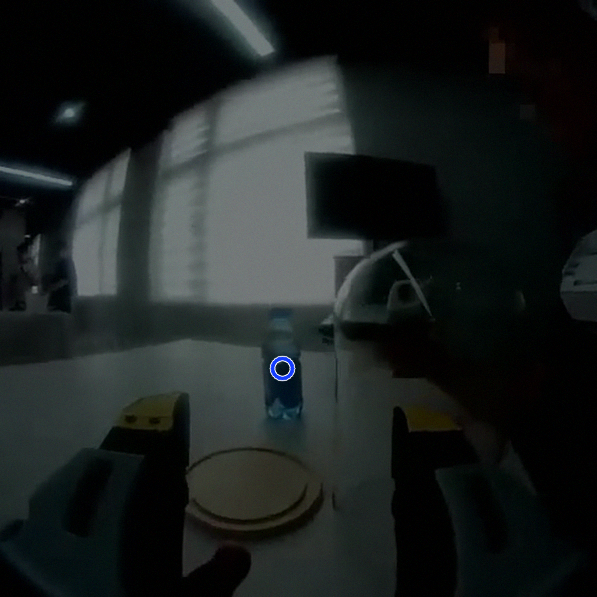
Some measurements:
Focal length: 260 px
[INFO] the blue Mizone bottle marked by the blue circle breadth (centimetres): 7
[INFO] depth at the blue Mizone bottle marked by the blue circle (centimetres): 44
